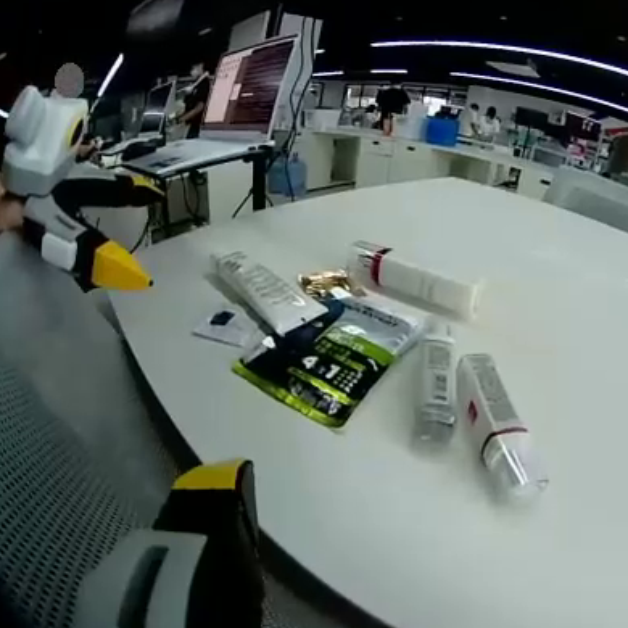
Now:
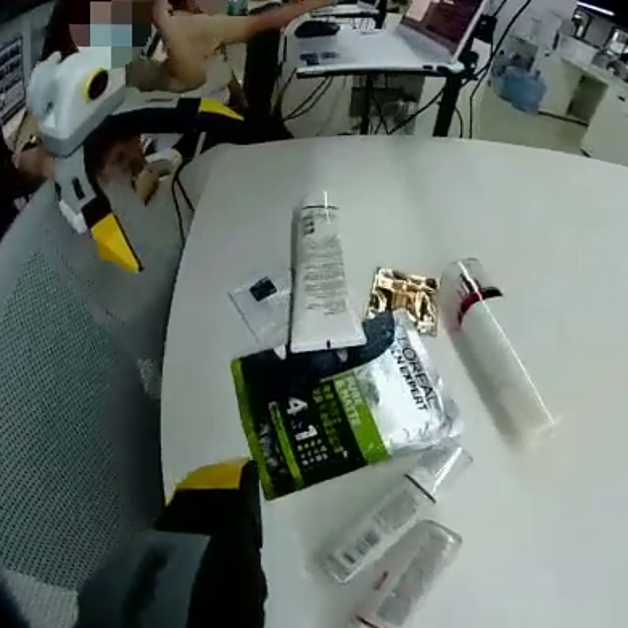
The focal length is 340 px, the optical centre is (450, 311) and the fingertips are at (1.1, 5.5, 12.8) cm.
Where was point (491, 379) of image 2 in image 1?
[419, 295]
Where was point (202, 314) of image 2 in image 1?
[178, 356]
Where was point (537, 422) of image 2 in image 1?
[468, 294]
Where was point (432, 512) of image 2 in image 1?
[461, 350]
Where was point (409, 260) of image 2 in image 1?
[314, 268]
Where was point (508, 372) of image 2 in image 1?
[429, 281]
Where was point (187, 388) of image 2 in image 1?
[197, 404]
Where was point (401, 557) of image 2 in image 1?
[471, 387]
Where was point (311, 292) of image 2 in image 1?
[267, 296]
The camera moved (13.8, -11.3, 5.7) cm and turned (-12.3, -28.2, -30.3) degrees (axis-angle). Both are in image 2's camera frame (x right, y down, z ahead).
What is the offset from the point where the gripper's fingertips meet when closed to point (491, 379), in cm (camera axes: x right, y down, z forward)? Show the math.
Match in image 1: (419, 295)
Lens distortion: small
Corrected for the turn = (419, 295) rotated by (12.3, 28.2, 30.3) degrees = (624, 250)
Shift in x = 624 - 491 = 133 px
Pixels from centre = 624 - 450 = 174 px
Depth = (focal length × move right - pixels from centre × move ahead) / shift = (340 × 13.8 - 174 × 5.7) / 133 = (4692 - 991.8) / 133 = 3700.2 / 133 = 27.8 cm
Right of the camera = (x - centre x) × depth / focal length = (491 - 450) × 27.8 / 340 = 3.4 cm
Down from the camera = (y - centre y) × depth / focal length = (379 - 311) × 27.8 / 340 = 5.6 cm
Offset = (right, down, depth) - fingertips = (3.4, 5.6, 27.8) - (1.1, 5.5, 12.8) = (2.3, 0.1, 15.0) cm
If I closed now, would that point be between the fingertips? no
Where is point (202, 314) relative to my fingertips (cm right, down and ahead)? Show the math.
Match in image 1: (178, 356)
Lens distortion: significant, but it mostly cancels in the depth
Corrected for the turn = (178, 356) rotated by (12.3, 28.2, 30.3) degrees = (406, 204)
Shift in x = 406 - 202 = 204 px
Pixels from centre = 406 - 450 = -44 px
Depth = (focal length × move right - pixels from centre × move ahead) / shift = (340 × 13.8 - (-44) × 5.7) / 204 = (4692 - (-250.8)) / 204 = 4942.8 / 204 = 24.2 cm
Right of the camera ≈ -22.0 cm
Down from the camera ≈ 0.3 cm
Offset = (right, down, depth) - fingertips = (-22.0, 0.3, 24.2) - (1.1, 5.5, 12.8) = (-23.1, -5.2, 11.4) cm
If I closed now, would that point be between the fingertips? no
